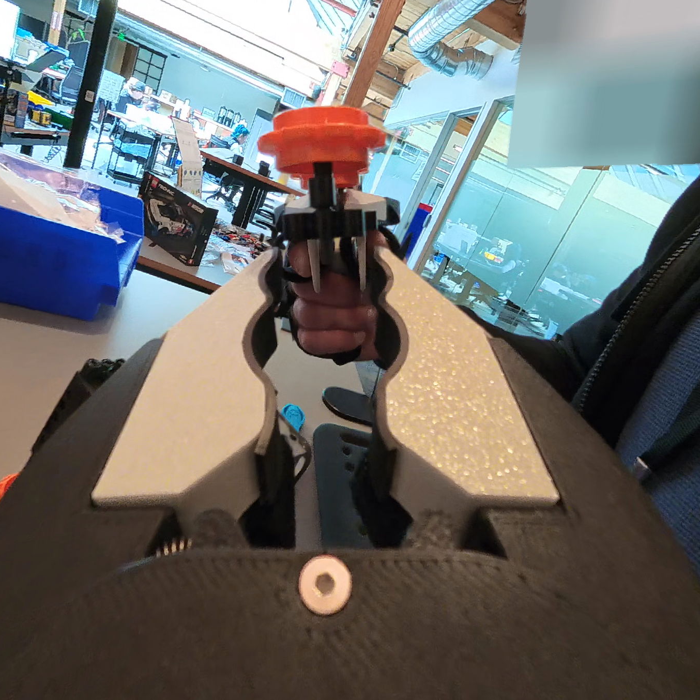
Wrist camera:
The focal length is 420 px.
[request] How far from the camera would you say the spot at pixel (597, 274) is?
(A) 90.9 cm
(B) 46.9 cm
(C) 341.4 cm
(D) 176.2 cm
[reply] C
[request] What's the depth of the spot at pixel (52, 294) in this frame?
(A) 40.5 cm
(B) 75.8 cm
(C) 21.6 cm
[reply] A
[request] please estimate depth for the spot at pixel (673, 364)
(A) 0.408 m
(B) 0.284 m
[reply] B
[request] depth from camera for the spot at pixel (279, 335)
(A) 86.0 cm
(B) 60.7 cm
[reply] B
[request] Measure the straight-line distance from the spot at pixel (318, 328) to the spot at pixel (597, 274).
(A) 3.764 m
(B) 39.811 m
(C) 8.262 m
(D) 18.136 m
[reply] A
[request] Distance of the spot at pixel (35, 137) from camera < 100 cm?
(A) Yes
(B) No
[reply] B
